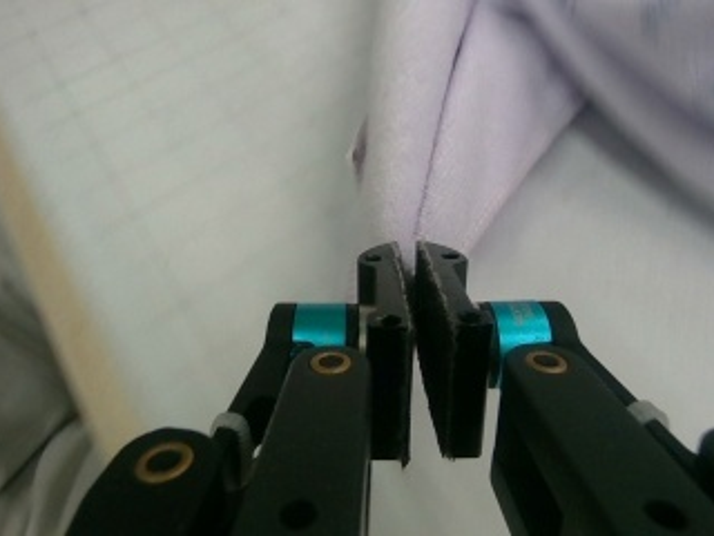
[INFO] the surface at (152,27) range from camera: 10.8 inches
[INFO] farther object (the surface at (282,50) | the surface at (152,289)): The surface at (282,50)
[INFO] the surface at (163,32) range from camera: 10.8 inches
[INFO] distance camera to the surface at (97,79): 10.1 inches
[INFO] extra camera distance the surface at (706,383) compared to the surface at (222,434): 5.2 inches
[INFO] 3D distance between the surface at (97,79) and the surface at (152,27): 1.8 inches
